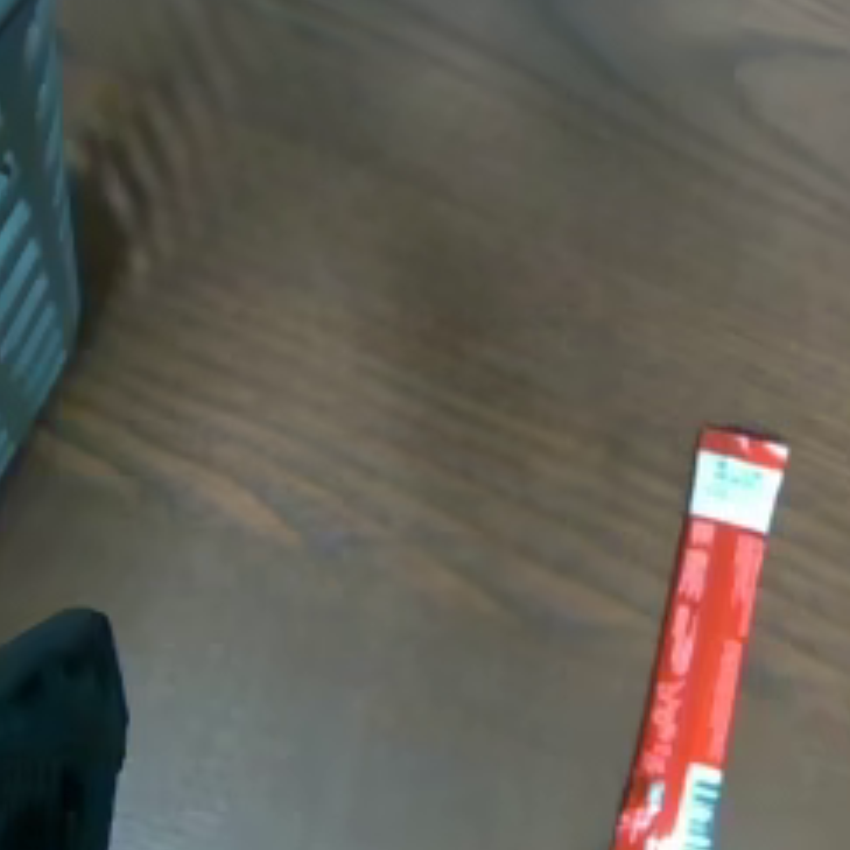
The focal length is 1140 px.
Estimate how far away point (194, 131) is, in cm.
43.4
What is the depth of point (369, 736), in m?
0.373
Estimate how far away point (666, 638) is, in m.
0.405
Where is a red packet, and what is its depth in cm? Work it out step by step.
Pixel: (662, 830)
Edge pixels: (658, 652), (740, 668)
Apparent span = √((740 - 658)² + (668 - 652)²) = 84 px
True span ≈ 3.0 cm
Distance from the camera = focal length · true span / apparent span = 1140 · 3.0 / 84 = 40.7 cm
